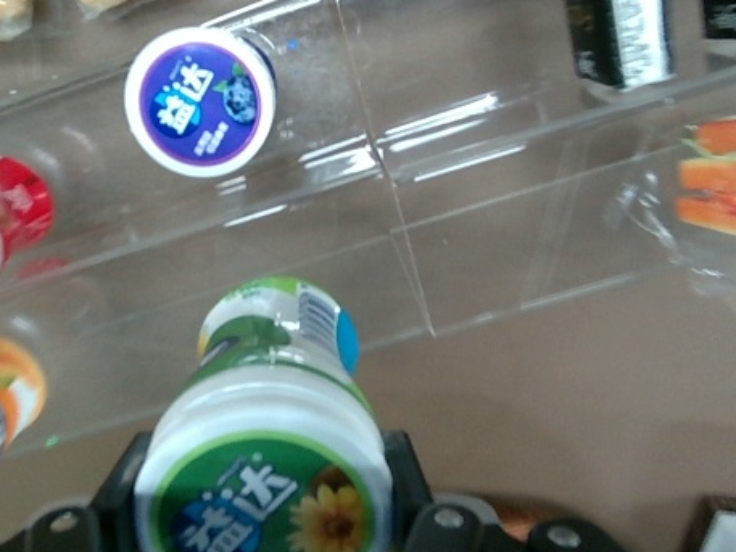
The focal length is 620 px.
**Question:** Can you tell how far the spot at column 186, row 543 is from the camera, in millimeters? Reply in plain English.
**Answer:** Along the camera's viewing axis, the spot at column 186, row 543 is 128mm out.

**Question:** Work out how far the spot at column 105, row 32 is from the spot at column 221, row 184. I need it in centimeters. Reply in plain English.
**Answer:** The spot at column 105, row 32 and the spot at column 221, row 184 sit about 11.6cm from each other.

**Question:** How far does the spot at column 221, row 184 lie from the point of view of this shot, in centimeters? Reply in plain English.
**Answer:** Along the camera's viewing axis, the spot at column 221, row 184 is 39.8cm out.

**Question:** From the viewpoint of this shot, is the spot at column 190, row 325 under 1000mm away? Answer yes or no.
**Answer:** Yes

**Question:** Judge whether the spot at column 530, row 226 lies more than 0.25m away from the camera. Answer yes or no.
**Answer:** Yes

